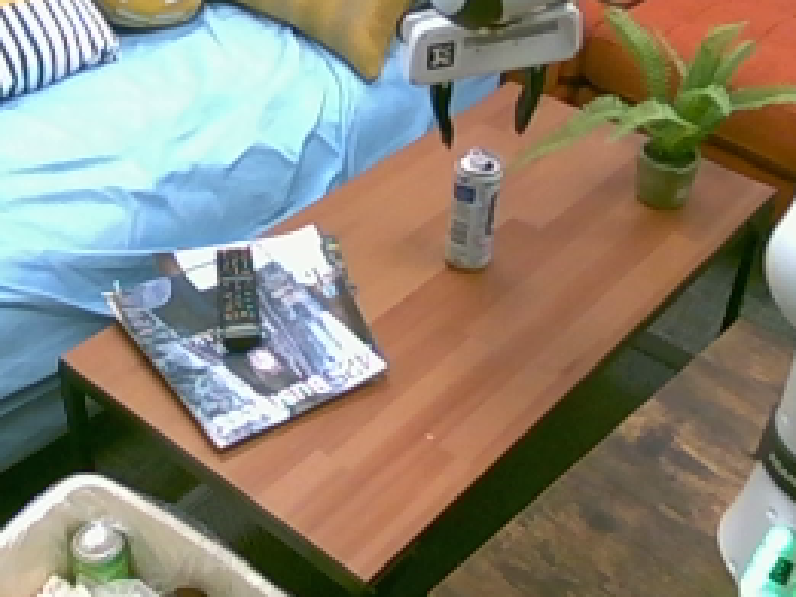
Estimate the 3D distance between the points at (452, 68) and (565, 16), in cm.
13.1
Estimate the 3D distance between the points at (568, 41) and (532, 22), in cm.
5.3
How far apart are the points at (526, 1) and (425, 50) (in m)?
0.178
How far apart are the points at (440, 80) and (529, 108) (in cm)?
12.7
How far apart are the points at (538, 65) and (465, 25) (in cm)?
24.3
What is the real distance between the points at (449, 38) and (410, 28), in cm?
4.3
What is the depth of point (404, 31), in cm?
125.9
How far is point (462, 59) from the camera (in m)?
1.282
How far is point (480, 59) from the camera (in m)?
1.288
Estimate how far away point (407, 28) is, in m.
1.258
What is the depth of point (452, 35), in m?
1.260
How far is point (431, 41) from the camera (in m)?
1.258
